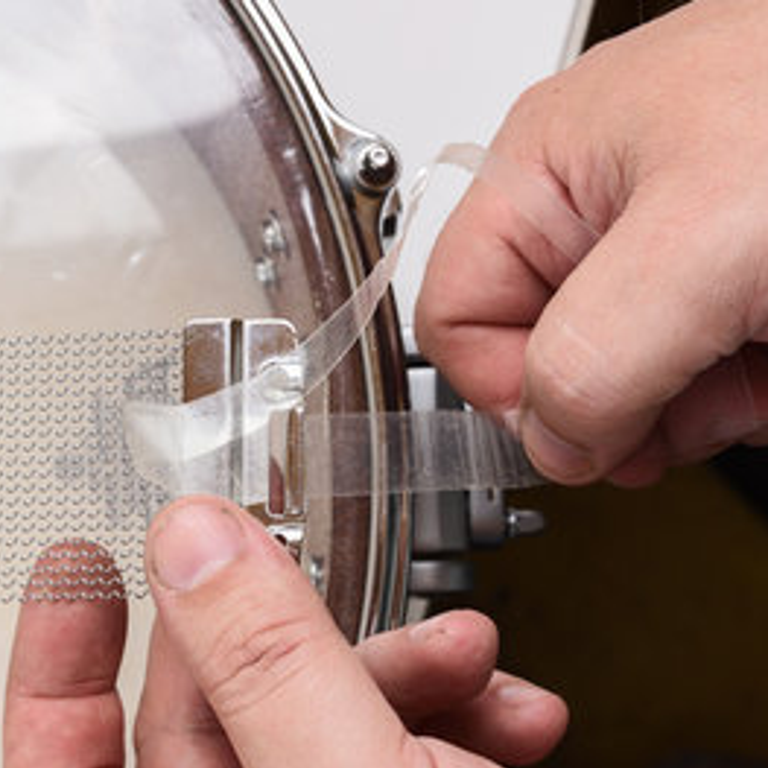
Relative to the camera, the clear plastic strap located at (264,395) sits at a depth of 31 cm.
